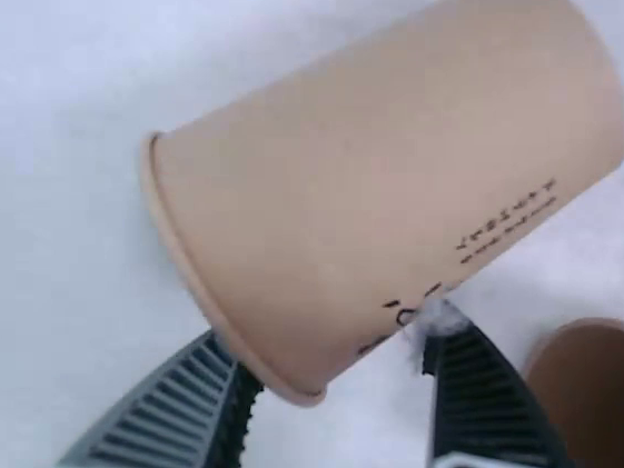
Input: How much distance lies between the spot at (167, 20) and the spot at (288, 337), point to point (inches)? Just the number.
Output: 3.4
Input: depth from camera for the spot at (97, 355)
Report lengths in inches. Just the number.
Output: 6.7
Input: whats closer to the camera the spot at (167, 20) or the spot at (66, 429)
Output: spot at (167, 20)
